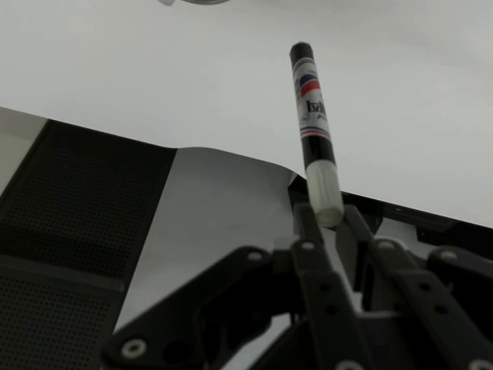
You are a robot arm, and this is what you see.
(1) Is the width of the marker above 30 mm? Return a boolean.
Solution: False
(2) What's the distance from my viewpoint to the marker (millimeters)?
Solution: 195
